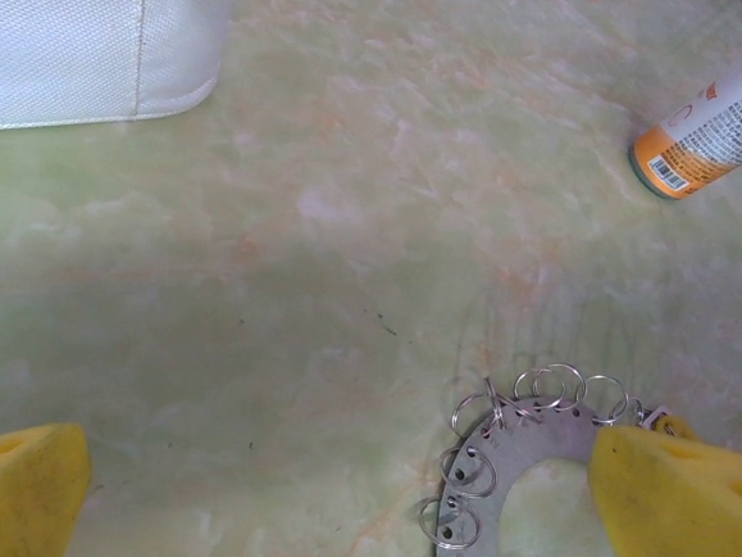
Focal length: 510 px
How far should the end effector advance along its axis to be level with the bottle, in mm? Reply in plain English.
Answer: 253 millimeters from the fingertips.
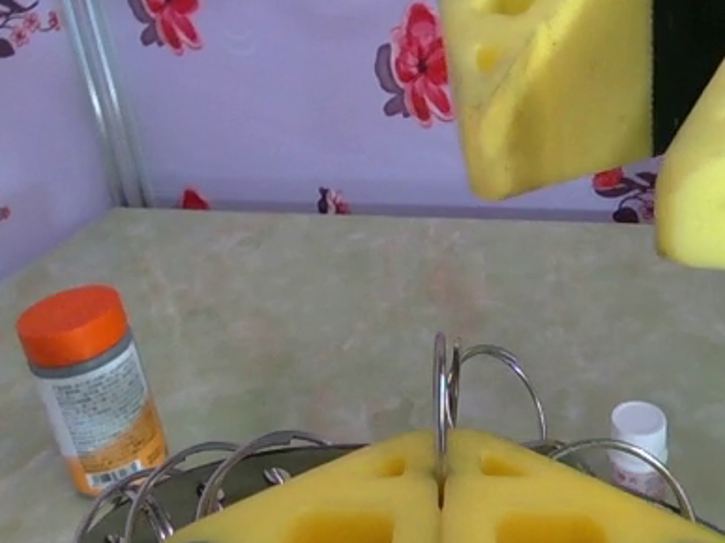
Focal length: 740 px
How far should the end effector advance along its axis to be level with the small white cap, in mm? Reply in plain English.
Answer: 185 millimeters from the fingertips.
